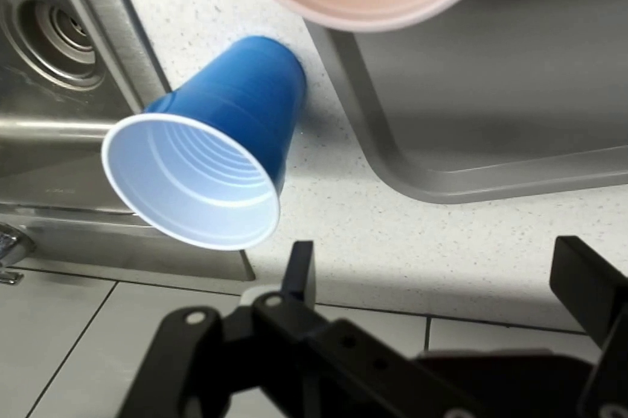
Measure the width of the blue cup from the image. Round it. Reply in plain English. Close to 5 inches.
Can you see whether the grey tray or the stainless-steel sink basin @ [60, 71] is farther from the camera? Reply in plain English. Probably the stainless-steel sink basin.
